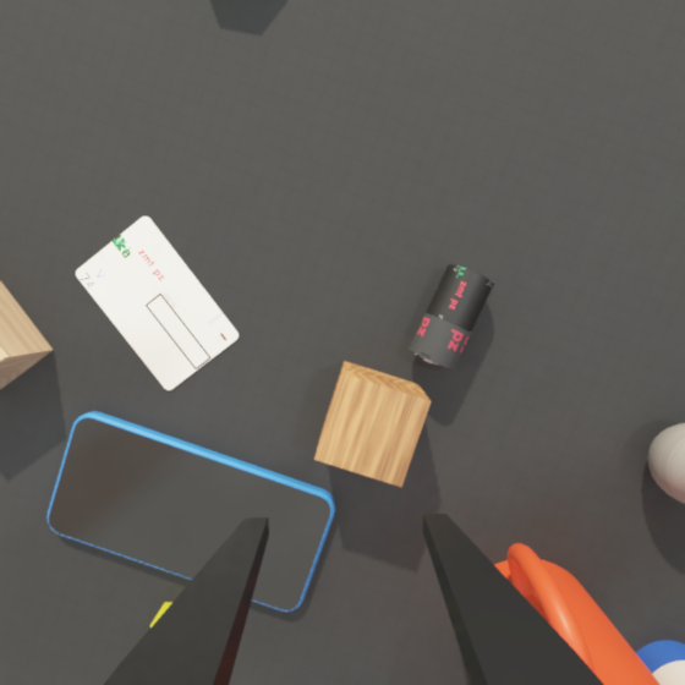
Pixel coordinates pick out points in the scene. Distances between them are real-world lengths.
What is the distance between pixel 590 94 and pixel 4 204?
0.328 metres

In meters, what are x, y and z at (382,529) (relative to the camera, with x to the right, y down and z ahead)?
(0.023, 0.110, 0.263)

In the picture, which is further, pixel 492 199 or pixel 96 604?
pixel 96 604

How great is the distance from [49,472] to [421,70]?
1.026 ft

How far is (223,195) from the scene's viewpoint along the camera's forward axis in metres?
0.248

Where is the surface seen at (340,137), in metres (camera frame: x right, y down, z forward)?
(-0.001, -0.112, 0.243)

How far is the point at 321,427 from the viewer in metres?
0.258

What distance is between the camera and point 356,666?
0.271 meters

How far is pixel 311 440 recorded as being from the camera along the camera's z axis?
259mm

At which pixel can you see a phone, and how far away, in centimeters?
(185,505), 25.6 centimeters

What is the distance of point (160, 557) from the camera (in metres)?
0.260

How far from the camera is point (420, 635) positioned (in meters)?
0.268

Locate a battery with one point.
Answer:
(451,316)

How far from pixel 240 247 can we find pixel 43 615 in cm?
25.6

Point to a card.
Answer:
(157, 303)

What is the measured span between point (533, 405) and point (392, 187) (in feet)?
0.480

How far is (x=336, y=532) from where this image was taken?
10.39 inches

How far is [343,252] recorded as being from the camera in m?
0.249

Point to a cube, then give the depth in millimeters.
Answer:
(372,423), 212 millimeters

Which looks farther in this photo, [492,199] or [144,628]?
[144,628]
